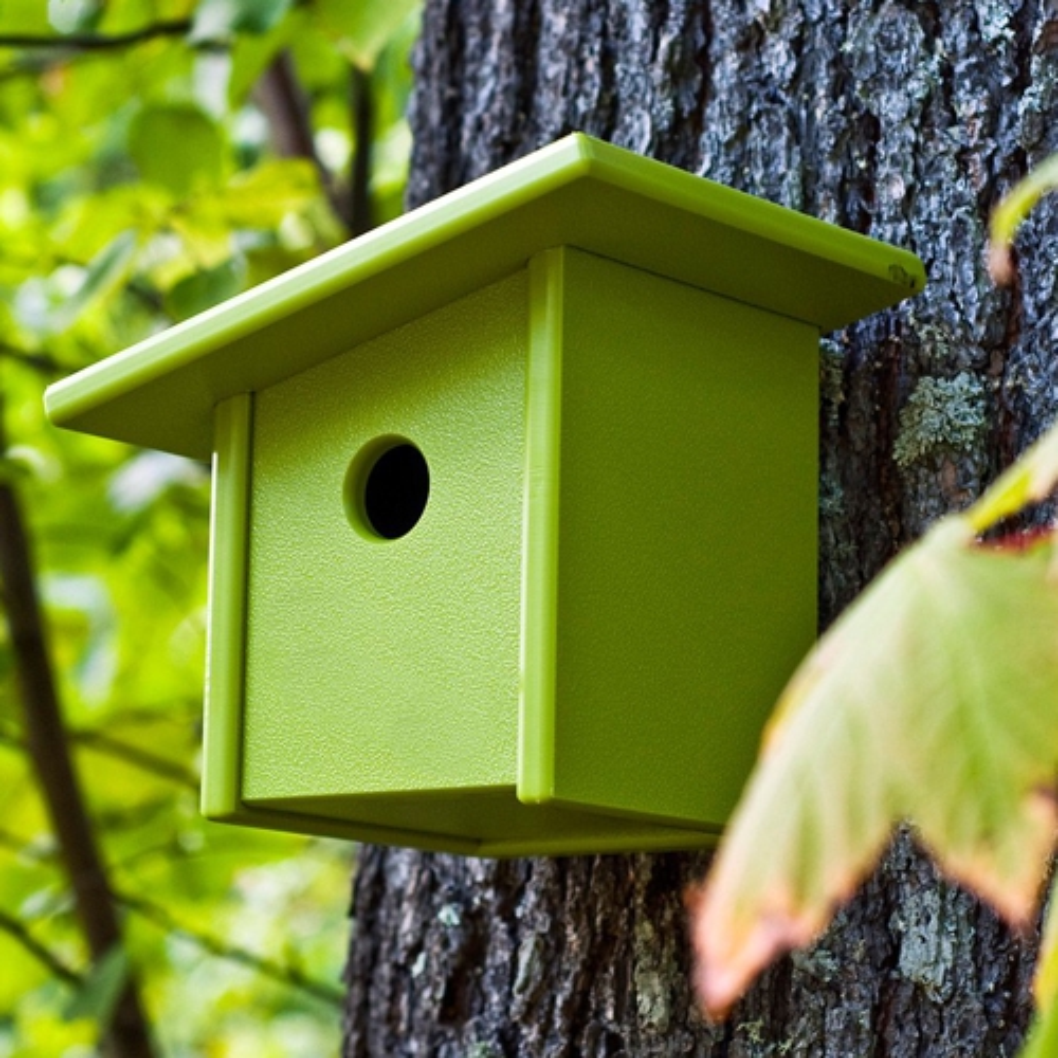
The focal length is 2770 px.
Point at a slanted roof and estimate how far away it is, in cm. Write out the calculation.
Location: (472, 261)
Edge pixels: (47, 394), (910, 254)
Apparent size = sqrt((910 - 47)^2 + (394 - 254)^2) = 874 px
Actual size: about 28.5 cm
Depth = focal length * actual size / apparent size = 2770 * 28.5 / 874 = 90.3 cm
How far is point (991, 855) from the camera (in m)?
0.590
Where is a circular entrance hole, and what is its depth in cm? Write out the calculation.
Location: (388, 487)
Edge pixels: (377, 536), (396, 439)
Apparent size = sqrt((396 - 377)^2 + (536 - 439)^2) = 99 px
Actual size: about 3.6 cm
Depth = focal length * actual size / apparent size = 2770 * 3.6 / 99 = 100.7 cm
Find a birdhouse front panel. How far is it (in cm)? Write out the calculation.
Location: (400, 595)
Edge pixels: (350, 794), (430, 316)
Apparent size = sqrt((430 - 350)^2 + (794 - 316)^2) = 485 px
Actual size: about 16.3 cm
Depth = focal length * actual size / apparent size = 2770 * 16.3 / 485 = 93.1 cm
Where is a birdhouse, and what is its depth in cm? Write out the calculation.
Location: (511, 504)
Edge pixels: (219, 815), (783, 212)
Apparent size = sqrt((783 - 219)^2 + (815 - 212)^2) = 826 px
Actual size: about 27.2 cm
Depth = focal length * actual size / apparent size = 2770 * 27.2 / 826 = 91.2 cm
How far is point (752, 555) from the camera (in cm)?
91.9
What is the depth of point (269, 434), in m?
1.007
